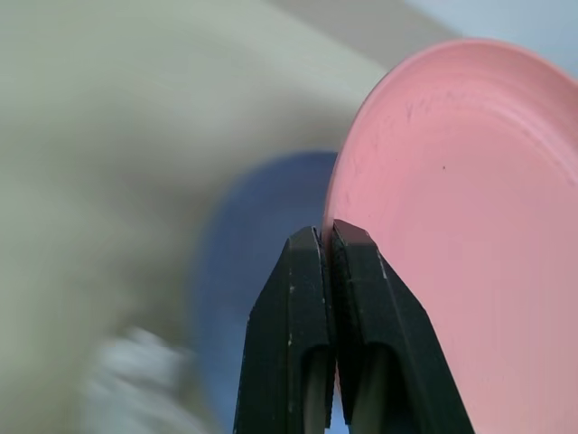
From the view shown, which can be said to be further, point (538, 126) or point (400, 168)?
point (538, 126)

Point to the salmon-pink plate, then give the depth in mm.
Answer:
[461,226], 149 mm

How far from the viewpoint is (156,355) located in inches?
5.85

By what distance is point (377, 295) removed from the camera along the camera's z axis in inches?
2.63

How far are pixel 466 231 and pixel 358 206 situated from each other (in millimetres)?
56

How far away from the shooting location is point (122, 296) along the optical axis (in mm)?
157

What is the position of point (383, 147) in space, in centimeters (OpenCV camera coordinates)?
(3.8, -2.7, 13.9)

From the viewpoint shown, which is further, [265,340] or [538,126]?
[538,126]

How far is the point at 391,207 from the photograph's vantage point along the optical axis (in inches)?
5.32

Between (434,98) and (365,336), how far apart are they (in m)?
0.13

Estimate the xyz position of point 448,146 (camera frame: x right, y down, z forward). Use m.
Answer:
(0.072, -0.031, 0.159)

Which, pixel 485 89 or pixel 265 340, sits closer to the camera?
pixel 265 340

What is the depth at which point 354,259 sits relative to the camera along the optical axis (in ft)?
0.24

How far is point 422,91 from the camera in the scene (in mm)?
151

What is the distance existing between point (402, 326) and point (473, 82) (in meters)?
0.15

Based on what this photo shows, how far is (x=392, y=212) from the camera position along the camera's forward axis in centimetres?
13.4

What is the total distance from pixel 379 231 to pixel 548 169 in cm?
12.5

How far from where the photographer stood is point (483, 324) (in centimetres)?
13.9
